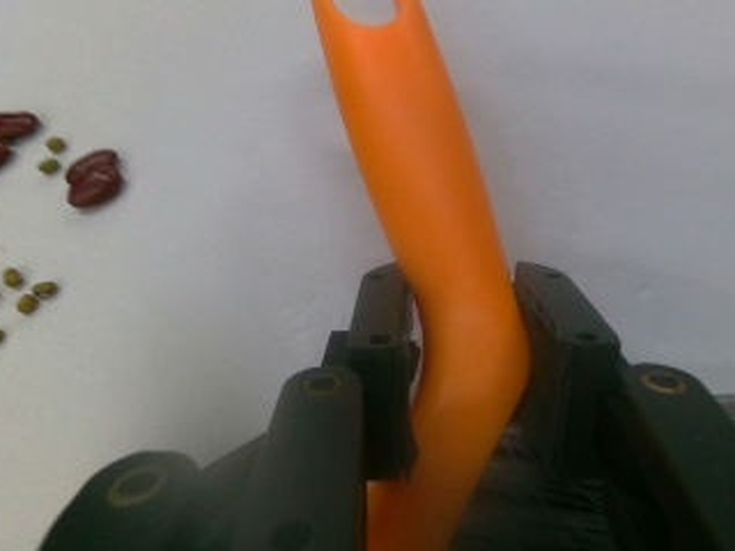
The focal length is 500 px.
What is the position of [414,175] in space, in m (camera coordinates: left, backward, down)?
(-0.009, -0.093, -0.019)

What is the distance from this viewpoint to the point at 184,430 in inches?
4.73

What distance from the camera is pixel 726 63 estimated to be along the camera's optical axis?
137 millimetres

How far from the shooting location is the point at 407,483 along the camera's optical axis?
8.0 cm

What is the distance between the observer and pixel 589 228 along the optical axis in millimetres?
125

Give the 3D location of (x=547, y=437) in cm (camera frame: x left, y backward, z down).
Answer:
(-2.8, -7.6, 2.5)

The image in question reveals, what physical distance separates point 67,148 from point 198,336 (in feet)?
0.249

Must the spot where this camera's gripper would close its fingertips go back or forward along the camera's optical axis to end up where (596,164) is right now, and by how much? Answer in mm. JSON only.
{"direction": "forward", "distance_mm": 20}

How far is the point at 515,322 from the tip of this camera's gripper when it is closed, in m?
0.026

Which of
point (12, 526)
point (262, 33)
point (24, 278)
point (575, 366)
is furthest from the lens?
point (262, 33)

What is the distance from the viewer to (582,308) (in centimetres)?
7.8

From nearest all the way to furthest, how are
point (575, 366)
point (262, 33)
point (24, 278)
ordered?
point (575, 366)
point (24, 278)
point (262, 33)

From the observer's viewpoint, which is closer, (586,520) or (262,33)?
(586,520)

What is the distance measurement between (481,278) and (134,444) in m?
0.090

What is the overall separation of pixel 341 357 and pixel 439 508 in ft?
0.097

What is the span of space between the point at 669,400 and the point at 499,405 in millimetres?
28

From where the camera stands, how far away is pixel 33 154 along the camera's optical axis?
0.157m

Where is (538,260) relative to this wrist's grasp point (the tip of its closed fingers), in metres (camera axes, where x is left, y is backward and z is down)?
(-0.024, -0.012, -0.010)

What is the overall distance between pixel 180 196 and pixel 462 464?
107 mm

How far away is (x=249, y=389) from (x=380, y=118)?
70 mm

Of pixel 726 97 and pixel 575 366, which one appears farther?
pixel 726 97

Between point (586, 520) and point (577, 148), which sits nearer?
point (586, 520)

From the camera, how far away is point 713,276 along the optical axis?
0.115m

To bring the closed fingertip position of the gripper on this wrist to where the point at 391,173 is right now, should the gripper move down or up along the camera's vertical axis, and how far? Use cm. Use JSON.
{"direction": "up", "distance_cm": 2.6}

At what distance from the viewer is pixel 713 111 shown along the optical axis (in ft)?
0.432

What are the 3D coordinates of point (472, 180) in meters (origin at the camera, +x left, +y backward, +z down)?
(-0.020, -0.093, -0.018)

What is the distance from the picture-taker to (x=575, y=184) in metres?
0.130
